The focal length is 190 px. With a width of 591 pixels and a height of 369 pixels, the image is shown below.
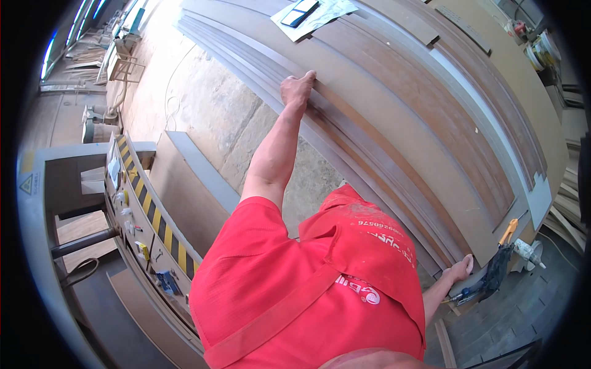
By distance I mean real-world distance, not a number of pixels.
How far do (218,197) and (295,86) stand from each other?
4.228ft

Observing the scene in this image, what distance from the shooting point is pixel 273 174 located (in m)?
0.402

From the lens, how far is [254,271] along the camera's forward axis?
0.614 ft

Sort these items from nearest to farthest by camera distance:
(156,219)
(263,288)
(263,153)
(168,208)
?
1. (263,288)
2. (263,153)
3. (156,219)
4. (168,208)

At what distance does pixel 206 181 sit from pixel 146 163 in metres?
1.085

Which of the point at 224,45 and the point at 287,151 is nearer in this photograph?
the point at 287,151

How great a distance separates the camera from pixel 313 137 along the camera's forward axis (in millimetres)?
595

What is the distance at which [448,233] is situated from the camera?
0.488 meters

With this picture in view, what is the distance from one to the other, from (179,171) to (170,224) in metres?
0.794

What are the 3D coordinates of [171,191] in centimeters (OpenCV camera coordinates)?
(-145.3, 12.2, 166.7)

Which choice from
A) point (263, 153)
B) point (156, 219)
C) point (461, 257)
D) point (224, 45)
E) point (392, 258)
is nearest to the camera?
point (392, 258)

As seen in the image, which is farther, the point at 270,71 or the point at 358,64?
the point at 270,71

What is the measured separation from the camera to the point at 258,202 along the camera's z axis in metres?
0.313

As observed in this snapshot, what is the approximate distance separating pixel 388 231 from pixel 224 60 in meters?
0.908

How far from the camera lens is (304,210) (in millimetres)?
1553

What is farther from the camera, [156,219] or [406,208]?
[156,219]

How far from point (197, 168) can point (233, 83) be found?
94.7cm

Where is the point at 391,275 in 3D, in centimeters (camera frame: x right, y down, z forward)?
(13.2, 14.8, 24.5)

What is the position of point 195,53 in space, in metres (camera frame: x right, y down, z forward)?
(-1.575, -1.805, 1.893)

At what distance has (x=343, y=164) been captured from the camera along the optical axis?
1.912ft

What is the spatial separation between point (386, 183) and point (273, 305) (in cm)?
47.3

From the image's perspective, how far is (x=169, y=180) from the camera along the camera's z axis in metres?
1.627

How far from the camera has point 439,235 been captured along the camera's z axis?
499 millimetres
